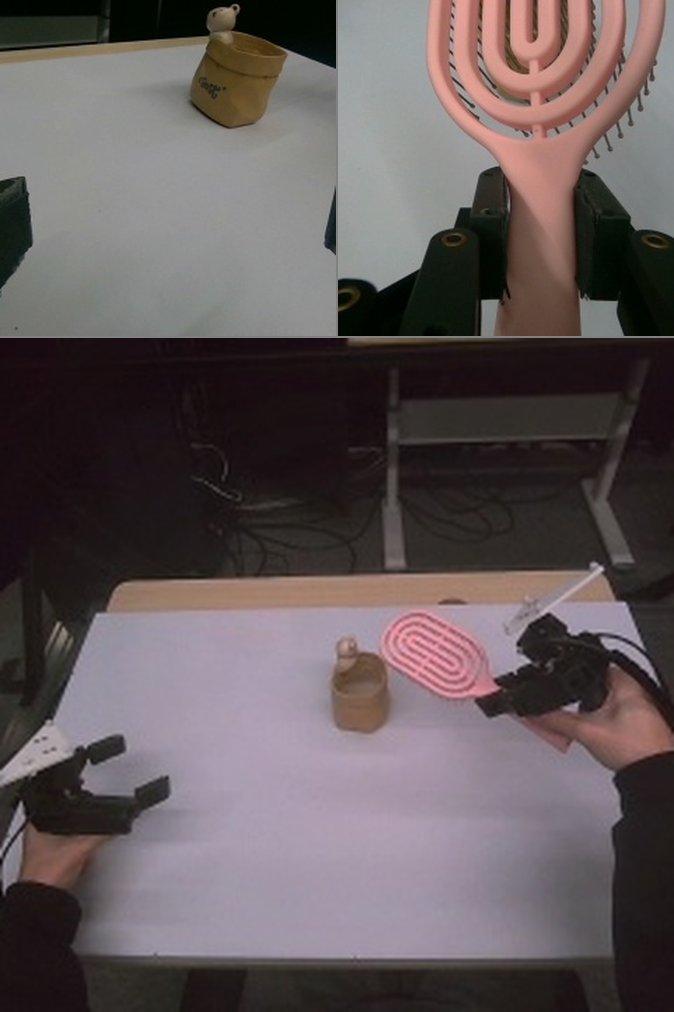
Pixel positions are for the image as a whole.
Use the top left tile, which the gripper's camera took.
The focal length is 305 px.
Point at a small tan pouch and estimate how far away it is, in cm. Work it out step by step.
Position in the image: (237, 80)
Edge pixels: (201, 58), (277, 77)
Size in the image = sqrt((277 - 201)^2 + (77 - 58)^2) = 78 px
Actual size ≈ 7.7 cm
Depth = focal length * actual size / size in the image = 305 * 7.7 / 78 = 30.1 cm
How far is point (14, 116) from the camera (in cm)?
27.1
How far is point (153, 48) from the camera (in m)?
0.536
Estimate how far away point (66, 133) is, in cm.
26.4
